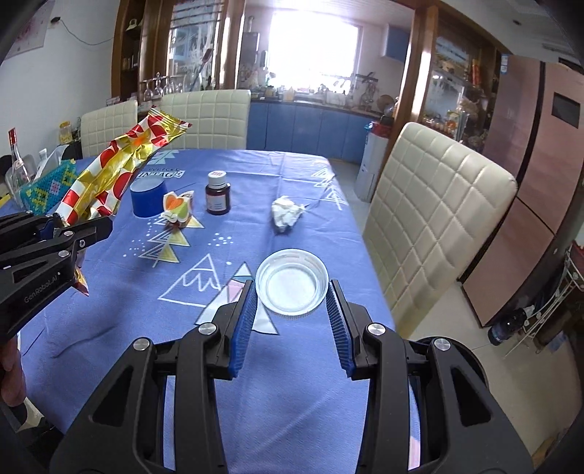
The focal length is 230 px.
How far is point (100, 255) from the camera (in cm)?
26.0
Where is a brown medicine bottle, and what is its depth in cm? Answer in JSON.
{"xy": [218, 197], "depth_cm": 35.7}
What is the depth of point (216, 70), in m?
1.279
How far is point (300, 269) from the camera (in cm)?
13.1
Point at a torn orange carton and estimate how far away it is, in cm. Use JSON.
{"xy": [177, 210], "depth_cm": 32.0}
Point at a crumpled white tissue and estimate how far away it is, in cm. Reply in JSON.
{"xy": [287, 215], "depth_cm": 34.1}
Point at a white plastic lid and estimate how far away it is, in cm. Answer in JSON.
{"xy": [291, 286], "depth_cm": 12.5}
